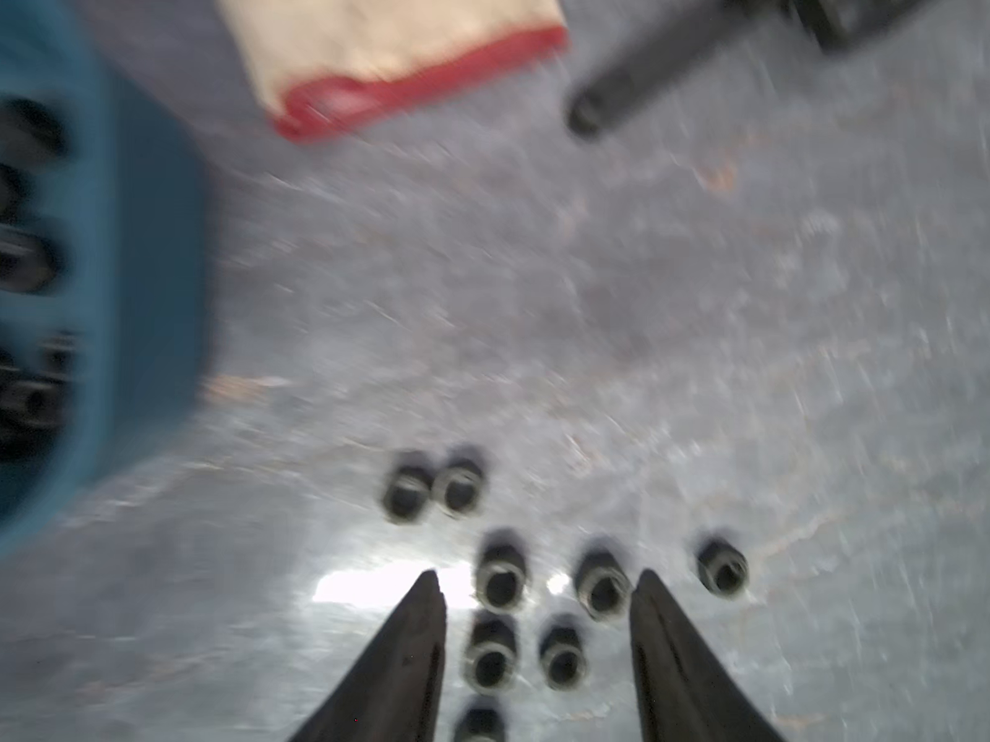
Does reaching the black nut at (723, 565) mean moving the hand left or right? Tell me briefly.
Right, I think.
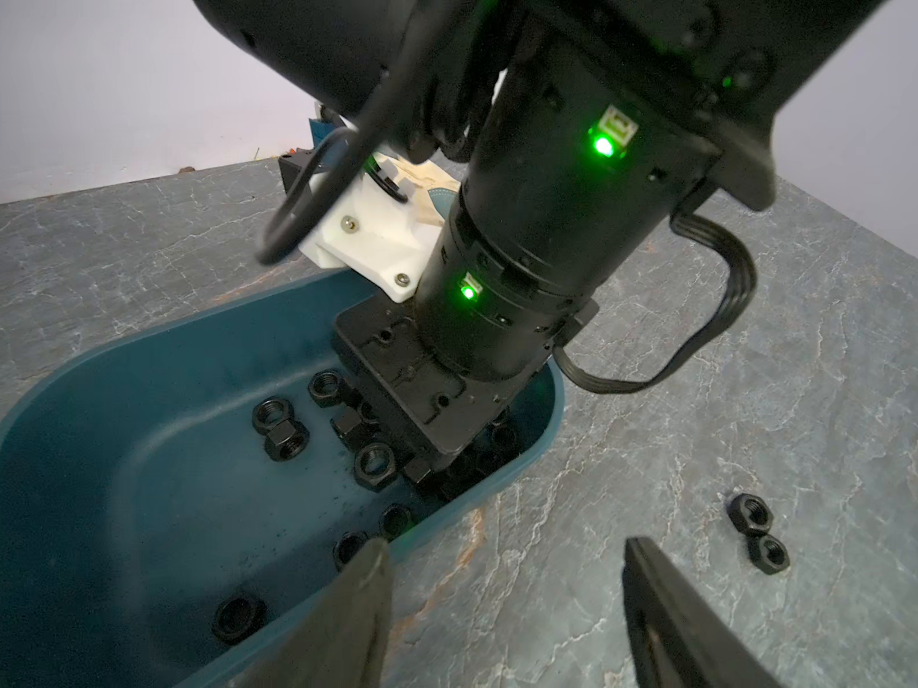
Does reaching the black nut at (748, 509) mean moving the hand left or right? Tell me briefly.
Right, I think.
